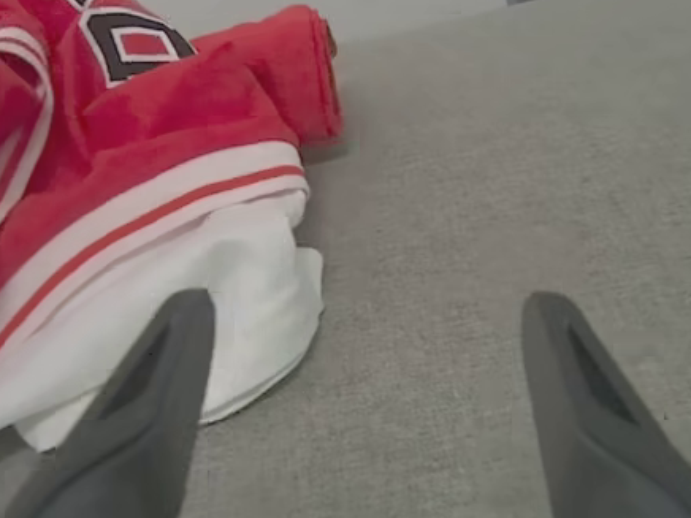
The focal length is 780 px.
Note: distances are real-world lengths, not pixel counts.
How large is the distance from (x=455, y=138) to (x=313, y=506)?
0.150 metres

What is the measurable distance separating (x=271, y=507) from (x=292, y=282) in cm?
5.7

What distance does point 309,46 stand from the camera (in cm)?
26.1

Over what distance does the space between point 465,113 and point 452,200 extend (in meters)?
0.056

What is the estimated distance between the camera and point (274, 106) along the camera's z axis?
0.258m

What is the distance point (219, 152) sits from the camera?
0.773 feet

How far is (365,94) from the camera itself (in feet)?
1.074

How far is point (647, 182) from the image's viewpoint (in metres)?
0.248

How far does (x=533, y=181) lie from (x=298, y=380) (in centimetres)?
10.4

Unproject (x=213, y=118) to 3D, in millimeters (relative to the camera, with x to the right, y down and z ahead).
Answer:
(-42, -44, 244)

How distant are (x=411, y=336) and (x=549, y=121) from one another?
113mm

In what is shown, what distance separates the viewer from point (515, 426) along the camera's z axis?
192mm

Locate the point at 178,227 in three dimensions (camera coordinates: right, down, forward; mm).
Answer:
(-47, -9, 223)

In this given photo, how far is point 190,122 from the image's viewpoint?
0.797 feet

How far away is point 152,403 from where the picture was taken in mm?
92

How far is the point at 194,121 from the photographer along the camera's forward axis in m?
0.243

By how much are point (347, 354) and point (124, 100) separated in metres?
0.106

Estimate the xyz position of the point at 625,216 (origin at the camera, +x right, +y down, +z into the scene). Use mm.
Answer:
(85, -13, 238)
